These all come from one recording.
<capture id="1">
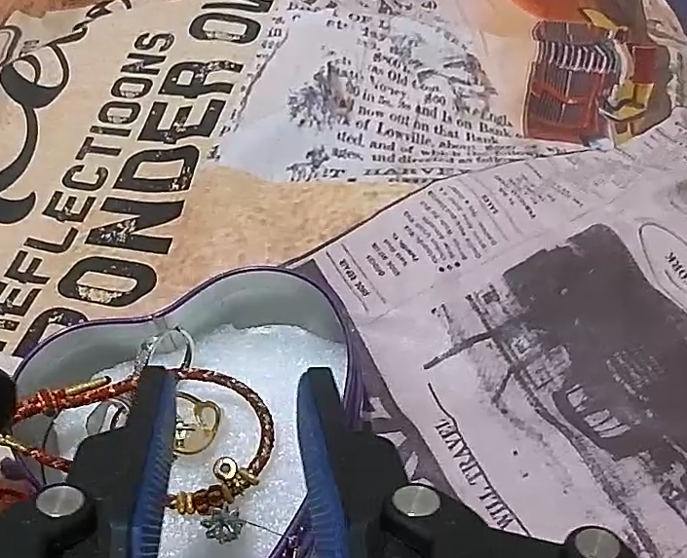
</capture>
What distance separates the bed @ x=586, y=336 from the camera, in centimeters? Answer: 19.9 cm.
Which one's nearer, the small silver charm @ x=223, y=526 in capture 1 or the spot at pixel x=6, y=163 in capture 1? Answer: The small silver charm @ x=223, y=526 in capture 1 sits closer.
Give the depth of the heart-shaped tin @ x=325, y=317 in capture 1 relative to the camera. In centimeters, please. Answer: Its depth is about 17.4 cm.
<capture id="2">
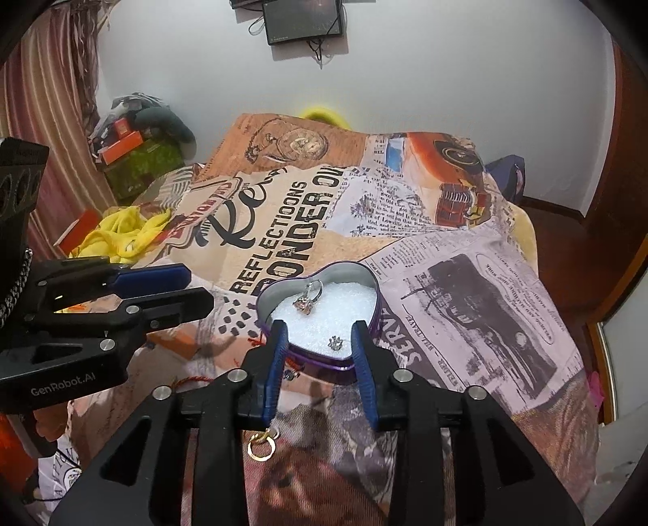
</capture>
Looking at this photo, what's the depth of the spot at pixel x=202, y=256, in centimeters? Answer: The depth is 29.2 cm.
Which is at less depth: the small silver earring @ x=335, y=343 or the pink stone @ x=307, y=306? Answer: Going with the small silver earring.
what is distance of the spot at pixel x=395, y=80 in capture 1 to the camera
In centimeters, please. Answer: Roughly 31.2 cm from the viewpoint.
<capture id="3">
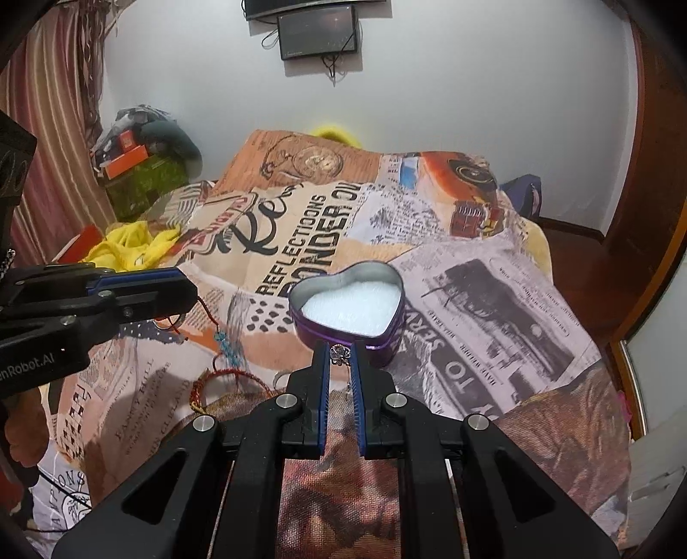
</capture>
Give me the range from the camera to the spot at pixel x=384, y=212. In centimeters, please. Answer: 37.9 cm or so.
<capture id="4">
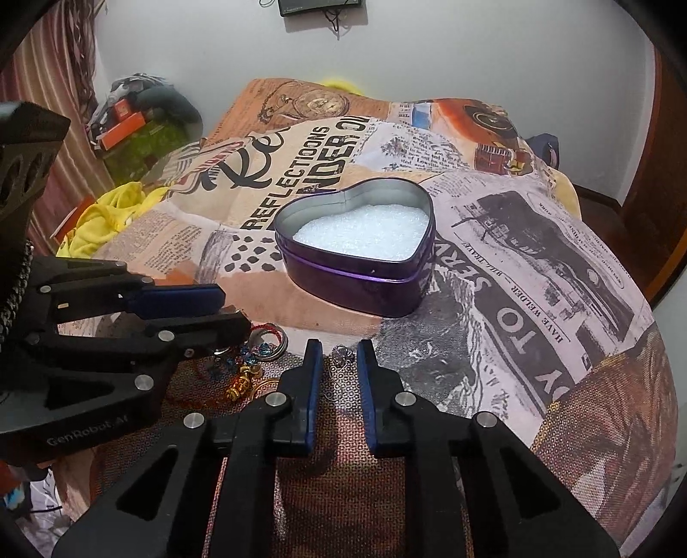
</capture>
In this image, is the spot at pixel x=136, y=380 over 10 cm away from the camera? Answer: no
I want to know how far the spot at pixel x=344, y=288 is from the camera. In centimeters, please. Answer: Depth: 13.3 cm.
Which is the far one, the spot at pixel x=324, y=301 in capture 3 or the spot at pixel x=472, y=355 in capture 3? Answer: The farther one is the spot at pixel x=324, y=301 in capture 3.
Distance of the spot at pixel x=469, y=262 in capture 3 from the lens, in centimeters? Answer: Maybe 28.4 cm.
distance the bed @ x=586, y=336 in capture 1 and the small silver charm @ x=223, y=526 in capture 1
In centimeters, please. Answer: Around 13.6 cm.
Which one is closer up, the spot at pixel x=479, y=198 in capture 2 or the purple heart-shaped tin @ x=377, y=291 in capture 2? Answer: Should be the purple heart-shaped tin @ x=377, y=291 in capture 2.
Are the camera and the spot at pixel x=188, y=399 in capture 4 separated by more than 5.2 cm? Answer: yes
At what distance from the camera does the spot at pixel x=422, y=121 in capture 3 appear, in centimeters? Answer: 116.4 cm or so.
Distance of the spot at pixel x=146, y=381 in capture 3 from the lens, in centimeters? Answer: 17.1 cm or so.
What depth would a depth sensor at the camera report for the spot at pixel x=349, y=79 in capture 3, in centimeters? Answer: The spot at pixel x=349, y=79 in capture 3 sits about 107.0 cm away.
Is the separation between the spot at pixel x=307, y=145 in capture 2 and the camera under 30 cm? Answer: no
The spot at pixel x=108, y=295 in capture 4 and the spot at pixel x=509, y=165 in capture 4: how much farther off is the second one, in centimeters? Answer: Something like 20.0 cm.
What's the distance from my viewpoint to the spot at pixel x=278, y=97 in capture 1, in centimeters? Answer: 28.6 cm, roughly.
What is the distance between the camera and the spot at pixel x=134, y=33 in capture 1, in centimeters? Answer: 32.0 cm, roughly.
